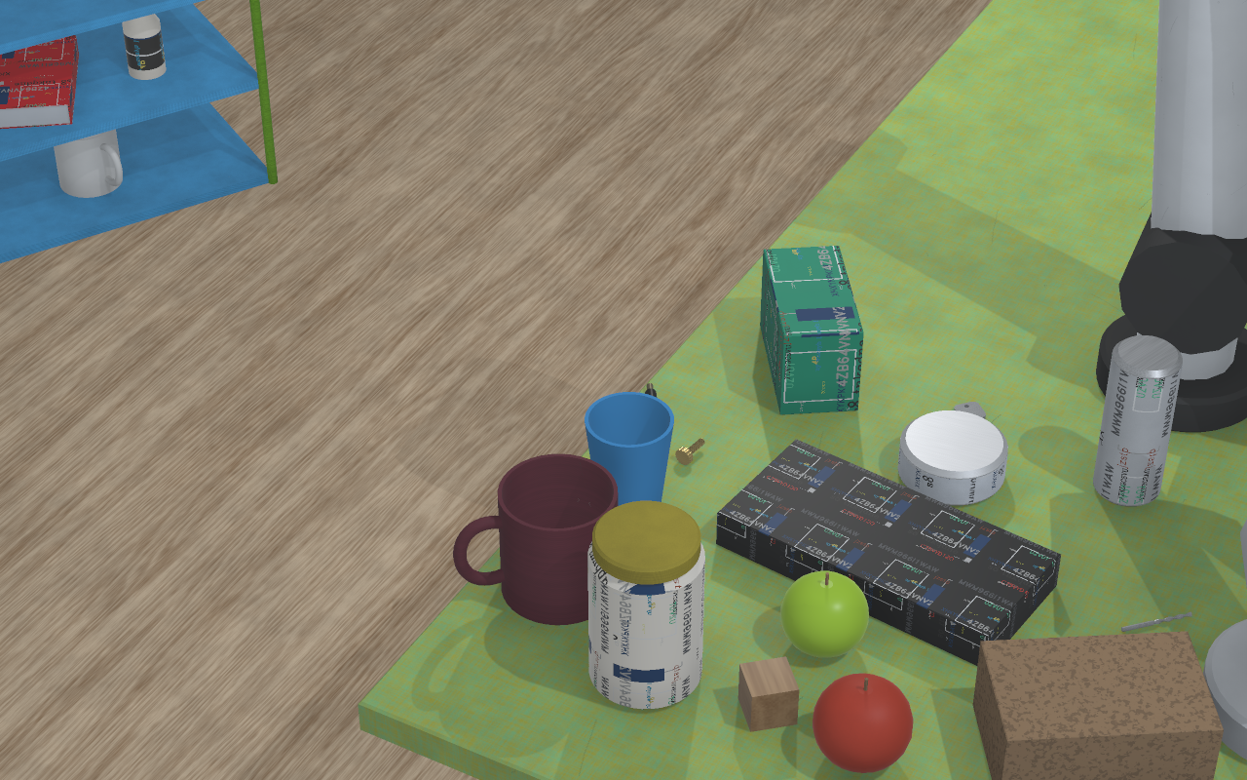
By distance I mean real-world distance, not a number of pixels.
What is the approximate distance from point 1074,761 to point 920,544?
0.244 metres

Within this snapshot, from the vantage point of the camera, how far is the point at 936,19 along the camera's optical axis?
3.878 meters

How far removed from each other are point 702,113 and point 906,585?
192.6cm

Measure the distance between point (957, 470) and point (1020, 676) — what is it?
260 millimetres

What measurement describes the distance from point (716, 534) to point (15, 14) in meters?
1.707

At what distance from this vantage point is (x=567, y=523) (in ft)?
6.154

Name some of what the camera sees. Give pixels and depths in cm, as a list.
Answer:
- can (1137, 420): 187.7 cm
- bolt (687, 453): 196.5 cm

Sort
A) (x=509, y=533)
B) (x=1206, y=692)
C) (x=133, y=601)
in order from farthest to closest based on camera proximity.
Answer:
(x=133, y=601)
(x=509, y=533)
(x=1206, y=692)

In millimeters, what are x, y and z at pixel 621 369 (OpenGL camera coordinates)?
(-3, 27, -3154)

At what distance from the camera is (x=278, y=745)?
2626 millimetres

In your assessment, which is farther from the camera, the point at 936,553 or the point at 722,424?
the point at 722,424

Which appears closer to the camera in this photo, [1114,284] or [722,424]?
[722,424]

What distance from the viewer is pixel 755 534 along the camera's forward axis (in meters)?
1.863

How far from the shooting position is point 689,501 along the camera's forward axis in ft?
6.357

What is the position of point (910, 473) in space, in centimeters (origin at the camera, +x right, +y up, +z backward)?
(22.6, -6.5, -193.4)

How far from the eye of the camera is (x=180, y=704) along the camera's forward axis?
2674mm

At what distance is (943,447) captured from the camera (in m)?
1.936

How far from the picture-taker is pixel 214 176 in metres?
3.489
